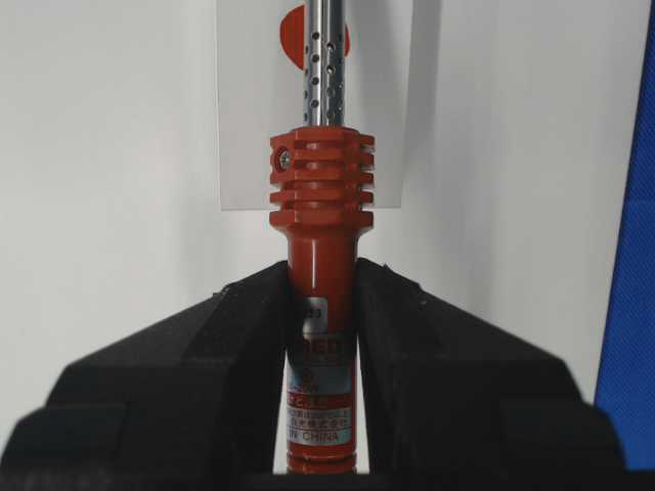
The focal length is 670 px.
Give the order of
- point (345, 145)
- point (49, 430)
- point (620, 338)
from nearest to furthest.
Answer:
point (49, 430) < point (345, 145) < point (620, 338)

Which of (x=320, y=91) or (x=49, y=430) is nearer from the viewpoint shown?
(x=49, y=430)

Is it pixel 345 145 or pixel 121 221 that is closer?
pixel 345 145

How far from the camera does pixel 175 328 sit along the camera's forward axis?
101 mm

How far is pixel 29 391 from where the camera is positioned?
0.781ft

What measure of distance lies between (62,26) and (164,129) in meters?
0.043

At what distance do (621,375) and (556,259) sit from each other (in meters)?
0.062

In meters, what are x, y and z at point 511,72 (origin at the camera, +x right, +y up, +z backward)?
(0.065, 0.063, -0.229)

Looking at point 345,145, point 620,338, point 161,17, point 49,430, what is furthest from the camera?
point 620,338

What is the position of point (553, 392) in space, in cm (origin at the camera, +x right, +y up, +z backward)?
(2.7, -1.6, -7.9)

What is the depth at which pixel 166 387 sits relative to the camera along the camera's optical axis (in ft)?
0.260

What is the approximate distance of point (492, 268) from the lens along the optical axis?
0.821 feet

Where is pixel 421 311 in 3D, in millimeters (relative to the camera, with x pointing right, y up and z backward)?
(16, -9, -111)

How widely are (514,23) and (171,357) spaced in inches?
7.27

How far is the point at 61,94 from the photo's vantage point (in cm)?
21.2

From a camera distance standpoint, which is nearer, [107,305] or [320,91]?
[320,91]

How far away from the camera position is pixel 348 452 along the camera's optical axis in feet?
0.500

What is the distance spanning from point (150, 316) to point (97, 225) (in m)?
0.037

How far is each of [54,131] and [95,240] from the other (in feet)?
0.125

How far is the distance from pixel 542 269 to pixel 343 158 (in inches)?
5.36

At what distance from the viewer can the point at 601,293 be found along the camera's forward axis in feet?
0.851

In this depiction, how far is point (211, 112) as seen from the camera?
220mm

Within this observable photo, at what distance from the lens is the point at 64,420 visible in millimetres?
73
